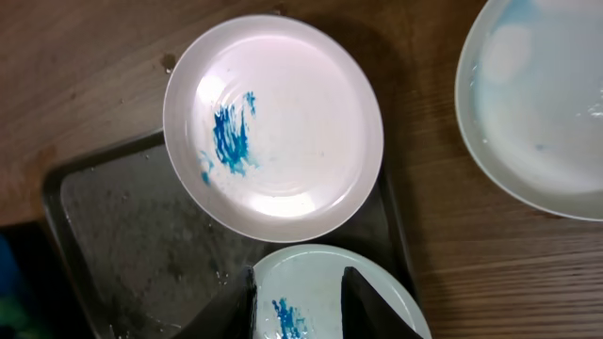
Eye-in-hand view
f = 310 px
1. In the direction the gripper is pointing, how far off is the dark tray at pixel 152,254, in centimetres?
About 20.6 cm.
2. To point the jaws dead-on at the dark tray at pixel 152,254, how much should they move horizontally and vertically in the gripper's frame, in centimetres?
17.1 cm to the left, then 16.6 cm down.
